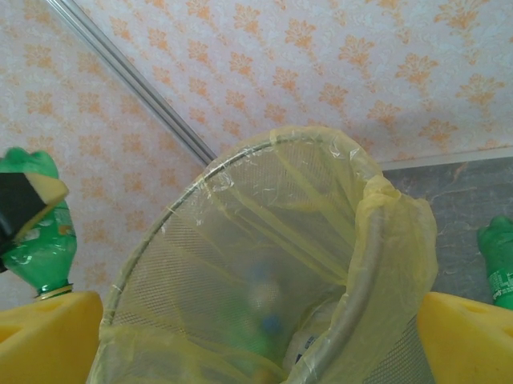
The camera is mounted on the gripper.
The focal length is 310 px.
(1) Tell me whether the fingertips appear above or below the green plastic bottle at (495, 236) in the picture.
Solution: The fingertips appear below the green plastic bottle at (495, 236) in the picture.
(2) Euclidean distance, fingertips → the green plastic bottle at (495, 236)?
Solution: From the fingertips, the distance to the green plastic bottle at (495, 236) comes to 37.6 centimetres.
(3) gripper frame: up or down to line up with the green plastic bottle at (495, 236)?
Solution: To aim directly at the green plastic bottle at (495, 236), the end effector must shift, in its own frame, down.
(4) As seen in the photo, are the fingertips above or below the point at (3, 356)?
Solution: In the photo, the fingertips are above the point at (3, 356).
